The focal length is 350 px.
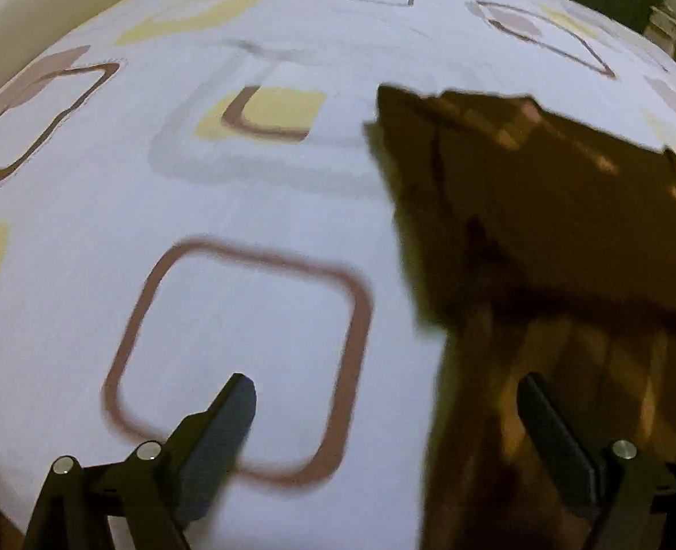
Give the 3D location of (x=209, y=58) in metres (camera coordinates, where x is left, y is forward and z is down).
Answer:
(0.134, 0.284, -0.212)

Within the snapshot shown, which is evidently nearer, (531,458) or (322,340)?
(531,458)

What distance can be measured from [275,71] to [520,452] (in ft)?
1.019

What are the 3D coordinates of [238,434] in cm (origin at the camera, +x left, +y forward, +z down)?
(3.3, 10.0, 5.0)

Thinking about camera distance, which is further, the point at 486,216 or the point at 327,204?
the point at 327,204

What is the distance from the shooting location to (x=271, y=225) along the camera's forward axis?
16.8 centimetres

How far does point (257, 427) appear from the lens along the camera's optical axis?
0.387ft

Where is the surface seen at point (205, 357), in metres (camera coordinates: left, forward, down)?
(0.054, 0.132, 0.033)

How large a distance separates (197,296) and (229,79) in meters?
0.207

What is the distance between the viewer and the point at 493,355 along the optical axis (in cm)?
12.4

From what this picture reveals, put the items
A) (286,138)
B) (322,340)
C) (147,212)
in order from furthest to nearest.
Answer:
(286,138) > (147,212) > (322,340)

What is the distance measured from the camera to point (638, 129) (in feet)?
0.854

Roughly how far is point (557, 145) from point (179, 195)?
252 millimetres

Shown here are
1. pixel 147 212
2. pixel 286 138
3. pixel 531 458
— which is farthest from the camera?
pixel 286 138

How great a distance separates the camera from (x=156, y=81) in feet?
0.868

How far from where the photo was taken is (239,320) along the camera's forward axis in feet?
0.463

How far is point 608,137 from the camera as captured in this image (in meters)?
0.225

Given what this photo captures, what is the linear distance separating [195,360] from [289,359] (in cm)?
4.0

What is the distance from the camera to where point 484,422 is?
10.9 cm

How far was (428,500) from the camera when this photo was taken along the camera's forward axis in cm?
10.1

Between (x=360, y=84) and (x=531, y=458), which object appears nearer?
(x=531, y=458)

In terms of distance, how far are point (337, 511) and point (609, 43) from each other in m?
0.987

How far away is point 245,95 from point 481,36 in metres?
0.314
